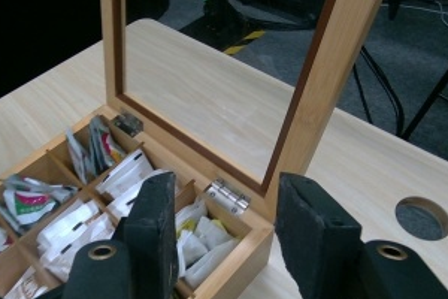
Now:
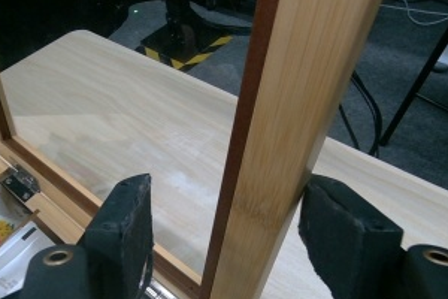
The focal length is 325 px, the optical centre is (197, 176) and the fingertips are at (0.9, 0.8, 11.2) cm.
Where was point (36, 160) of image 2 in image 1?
[143, 108]
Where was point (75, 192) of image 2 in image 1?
[173, 129]
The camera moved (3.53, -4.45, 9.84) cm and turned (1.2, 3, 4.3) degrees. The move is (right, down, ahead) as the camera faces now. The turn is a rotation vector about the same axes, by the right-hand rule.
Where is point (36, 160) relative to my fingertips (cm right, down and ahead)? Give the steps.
Same point in image 1: (143, 108)
Lens distortion: small
With the camera's turn undone = (143, 108) rotated by (-1.2, -3, -4.3) degrees = (121, 119)
Disparity in x = 121 - 36 = 85 px
Pixels from centre = 121 - 197 = -76 px
Depth = (focal length * move right - pixels from centre * move ahead) / disparity = (325 * 3.53 - (-76) * 9.84) / 85 = (1147.25 - (-747.84)) / 85 = 1895.09 / 85 = 22.3 cm
Right of the camera = (x - centre x) * depth / focal length = (36 - 197) * 22.3 / 325 = -11.0 cm
Down from the camera = (y - centre y) * depth / focal length = (160 - 176) * 22.3 / 325 = -1.1 cm
From the fingertips = (right, down, depth) - fingertips = (-11.0, -1.1, 22.3) - (0.9, 0.8, 11.2) = (-11.9, -1.9, 11.1) cm
Between the fingers? no
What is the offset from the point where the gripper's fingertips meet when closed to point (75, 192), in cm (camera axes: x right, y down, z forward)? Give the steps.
Same point in image 1: (173, 129)
Lens distortion: small
With the camera's turn undone = (173, 129) rotated by (-1.2, -3, -4.3) degrees = (153, 138)
Disparity in x = 153 - 75 = 78 px
Pixels from centre = 153 - 197 = -44 px
Depth = (focal length * move right - pixels from centre * move ahead) / disparity = (325 * 3.53 - (-44) * 9.84) / 78 = (1147.25 - (-432.96)) / 78 = 1580.21 / 78 = 20.3 cm
Right of the camera = (x - centre x) * depth / focal length = (75 - 197) * 20.3 / 325 = -7.6 cm
Down from the camera = (y - centre y) * depth / focal length = (192 - 176) * 20.3 / 325 = 1.0 cm
From the fingertips = (right, down, depth) - fingertips = (-7.6, 1.0, 20.3) - (0.9, 0.8, 11.2) = (-8.5, 0.2, 9.1) cm
Between the fingers? no
